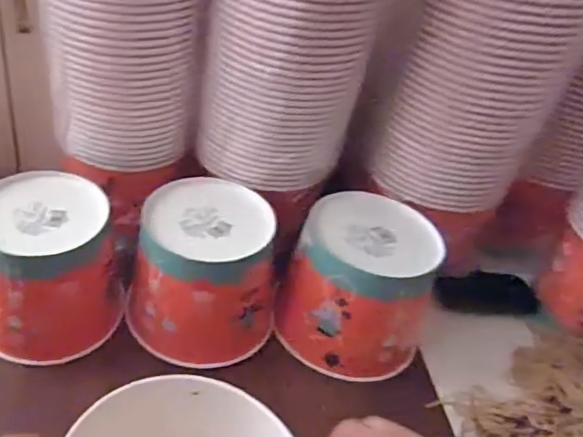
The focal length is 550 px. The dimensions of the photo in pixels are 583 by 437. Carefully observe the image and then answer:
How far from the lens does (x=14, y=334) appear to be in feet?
1.615

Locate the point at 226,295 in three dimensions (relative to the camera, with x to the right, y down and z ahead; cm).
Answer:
(-6.6, 7.5, 53.7)

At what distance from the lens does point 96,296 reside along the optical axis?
1.738ft

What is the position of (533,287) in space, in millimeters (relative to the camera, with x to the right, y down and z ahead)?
(279, 83, 742)

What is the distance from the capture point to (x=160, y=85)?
0.557m

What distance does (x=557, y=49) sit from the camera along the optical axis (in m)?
0.556

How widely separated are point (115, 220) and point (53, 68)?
185 mm

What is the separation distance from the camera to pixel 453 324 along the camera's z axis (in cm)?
70.5

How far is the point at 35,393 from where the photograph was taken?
1.660 ft

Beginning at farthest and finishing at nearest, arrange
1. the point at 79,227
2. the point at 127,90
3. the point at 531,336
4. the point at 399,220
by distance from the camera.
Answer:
1. the point at 531,336
2. the point at 399,220
3. the point at 127,90
4. the point at 79,227

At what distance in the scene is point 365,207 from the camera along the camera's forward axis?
61.7 cm

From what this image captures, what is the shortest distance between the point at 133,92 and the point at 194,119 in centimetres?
7.5

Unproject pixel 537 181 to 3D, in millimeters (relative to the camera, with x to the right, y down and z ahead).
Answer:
(276, -44, 718)

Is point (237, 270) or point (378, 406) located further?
point (378, 406)

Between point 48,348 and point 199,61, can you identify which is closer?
point 48,348

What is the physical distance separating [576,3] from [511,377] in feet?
1.237

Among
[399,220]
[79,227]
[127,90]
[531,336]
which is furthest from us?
[531,336]

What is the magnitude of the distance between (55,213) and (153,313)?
0.457 ft

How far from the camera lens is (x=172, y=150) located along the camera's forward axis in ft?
1.969

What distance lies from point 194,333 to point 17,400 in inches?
7.28

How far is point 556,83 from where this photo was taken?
0.575 meters

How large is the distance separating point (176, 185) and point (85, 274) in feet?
0.446
